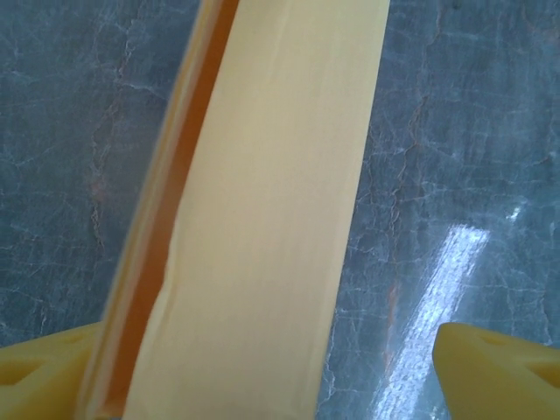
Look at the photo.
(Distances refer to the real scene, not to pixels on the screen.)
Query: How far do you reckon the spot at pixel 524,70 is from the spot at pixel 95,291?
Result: 27.7 cm
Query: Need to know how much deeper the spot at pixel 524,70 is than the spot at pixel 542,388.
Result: 14.8 cm
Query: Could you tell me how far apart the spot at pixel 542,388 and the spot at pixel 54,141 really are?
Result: 22.2 cm
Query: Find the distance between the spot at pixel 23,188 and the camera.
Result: 18.2 cm
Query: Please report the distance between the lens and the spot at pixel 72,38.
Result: 19.8 cm
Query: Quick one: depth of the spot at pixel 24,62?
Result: 19.4 cm
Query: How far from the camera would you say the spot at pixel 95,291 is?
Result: 17.5 cm
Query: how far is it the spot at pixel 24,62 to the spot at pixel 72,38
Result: 3.0 cm
